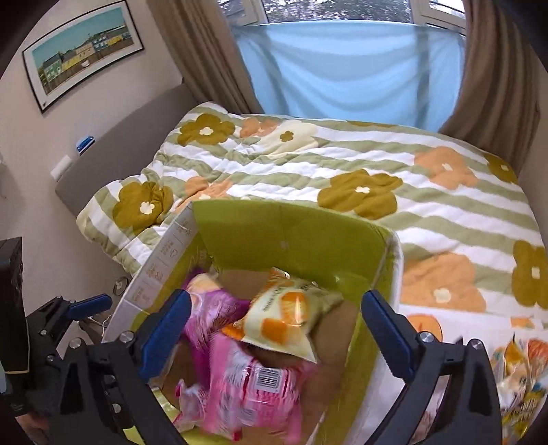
When you look at this photo, can you tell me which of the two, the surface at (356, 196) or the surface at (303, 65), is positioned farther away from the camera that took it? Answer: the surface at (303, 65)
Taking depth into account, what's the distance between the surface at (398, 95) and the surface at (261, 127)? No need to be exact. Answer: approx. 33 inches
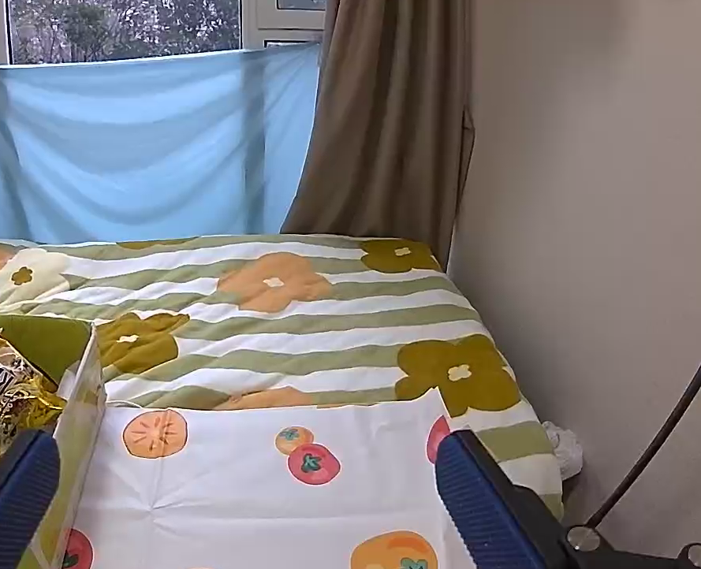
When you look at this photo, can you tell me which of the two, the surface at (353, 467) or the surface at (369, 37), is positioned farther away from the camera that took it? Answer: the surface at (369, 37)
Taking depth into account, what's the distance between the surface at (643, 137) and the surface at (65, 198)? No need to be exact. Answer: approx. 70 inches
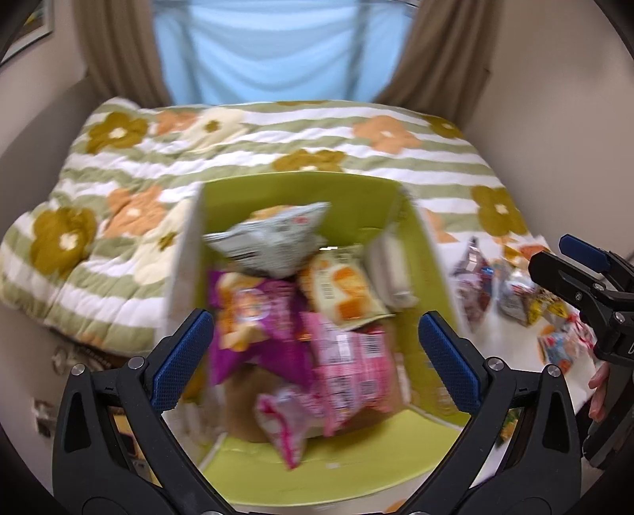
When you look at this photo, can you tell me which of the two, the surface at (395, 328) or the surface at (311, 55), is positioned farther away from the camera that took it? Answer: the surface at (311, 55)
Taking depth into account, what's the distance between the surface at (306, 208) and the surface at (395, 328)? No need to be exact. Answer: approx. 8 inches
